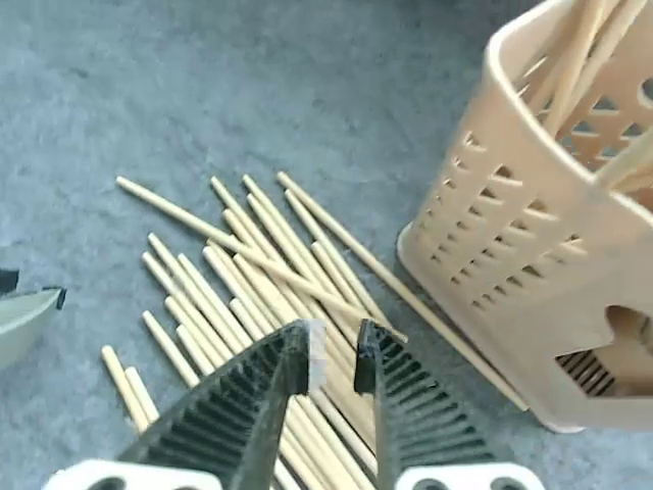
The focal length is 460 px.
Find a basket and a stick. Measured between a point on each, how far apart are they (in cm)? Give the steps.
Basket: pixel (534, 255), depth ≈ 16.7 cm
Stick: pixel (382, 271), depth ≈ 26.8 cm
Difference across the image ≈ 4.7 cm
Depth difference = 26.8 - 16.7 = 10.1 cm
Total distance = sqrt(difference across the image^2 + depth difference^2) = sqrt(4.7^2 + 10.1^2) = 11.1 cm
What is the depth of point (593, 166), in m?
0.21
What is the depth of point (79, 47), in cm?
31.9
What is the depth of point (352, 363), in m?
0.25
